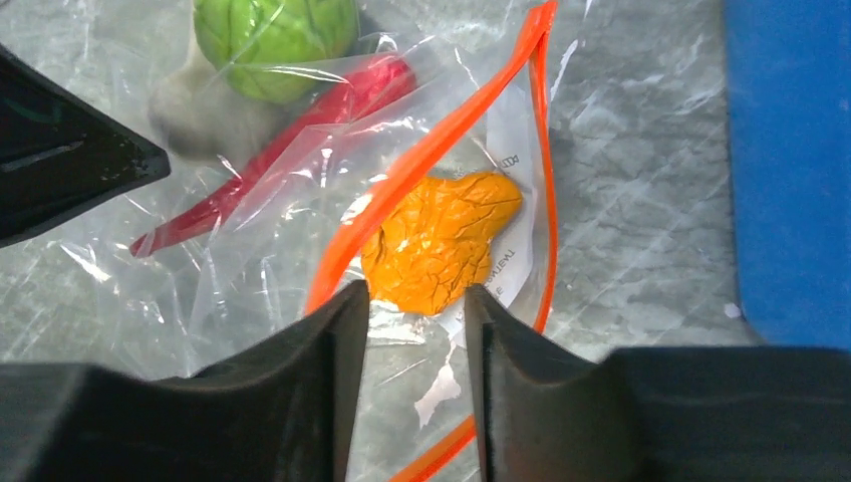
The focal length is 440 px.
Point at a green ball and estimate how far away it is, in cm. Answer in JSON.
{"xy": [258, 35], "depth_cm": 17.7}
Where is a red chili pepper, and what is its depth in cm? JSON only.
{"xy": [382, 80], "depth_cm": 19.4}
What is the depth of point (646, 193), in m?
0.209
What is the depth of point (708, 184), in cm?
20.4
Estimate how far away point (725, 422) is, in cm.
3.1
